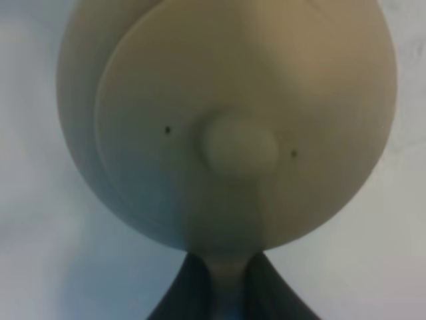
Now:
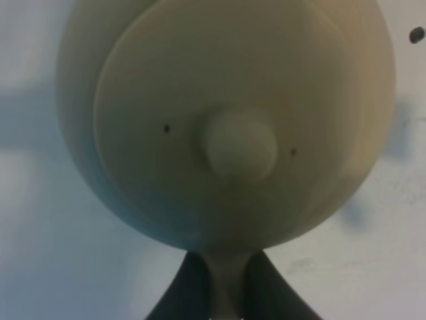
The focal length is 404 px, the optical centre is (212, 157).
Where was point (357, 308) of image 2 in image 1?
[332, 229]
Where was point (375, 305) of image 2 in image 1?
[343, 224]
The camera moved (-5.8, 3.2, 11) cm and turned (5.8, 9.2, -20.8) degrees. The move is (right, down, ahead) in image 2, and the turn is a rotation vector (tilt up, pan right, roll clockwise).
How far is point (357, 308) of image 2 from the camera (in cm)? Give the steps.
In image 1: (332, 229)
Lens distortion: small
With the camera's turn undone = (332, 229) rotated by (-5.8, -9.2, 20.8) degrees = (227, 295)
Shift in x = 227 − 357 = -130 px
Pixels from centre = 227 − 212 = 15 px
Depth = (focal length × move right − pixels from centre × move ahead) ÷ shift = (404 × (-5.8) − 15 × 11) ÷ (-130) = (-2343.2 − 165) ÷ (-130) = -2508.2 ÷ (-130) = 19.3 cm
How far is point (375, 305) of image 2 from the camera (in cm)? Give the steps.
In image 1: (343, 224)
Lens distortion: small
With the camera's turn undone = (343, 224) rotated by (-5.8, -9.2, 20.8) degrees = (239, 294)
Shift in x = 239 − 375 = -136 px
Pixels from centre = 239 − 212 = 27 px
Depth = (focal length × move right − pixels from centre × move ahead) ÷ shift = (404 × (-5.8) − 27 × 11) ÷ (-136) = (-2343.2 − 297) ÷ (-136) = -2640.2 ÷ (-136) = 19.4 cm
